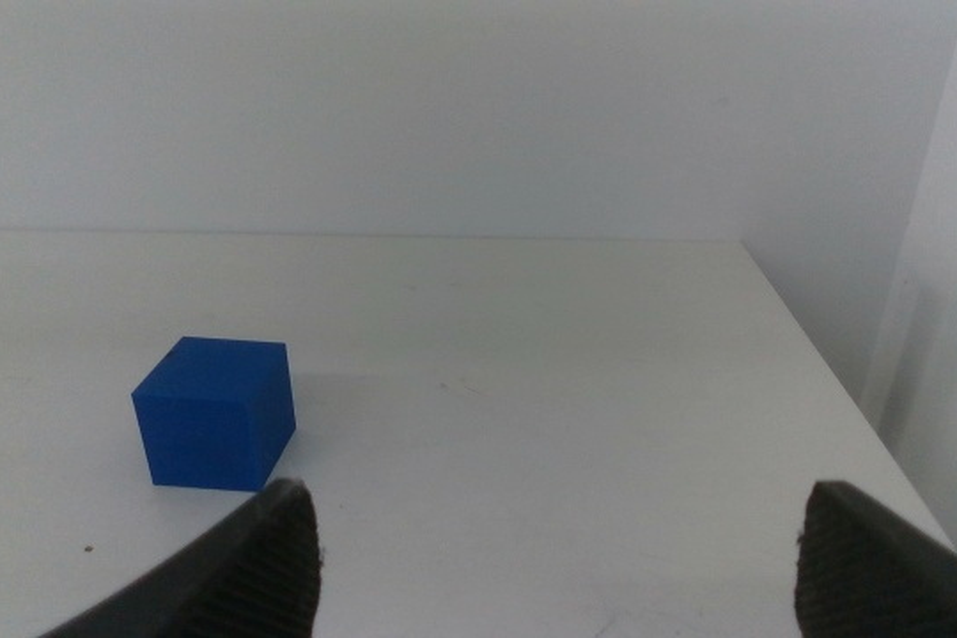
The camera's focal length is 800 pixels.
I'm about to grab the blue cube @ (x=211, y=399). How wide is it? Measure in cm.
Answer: 7.4
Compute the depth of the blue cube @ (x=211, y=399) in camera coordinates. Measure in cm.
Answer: 34.8
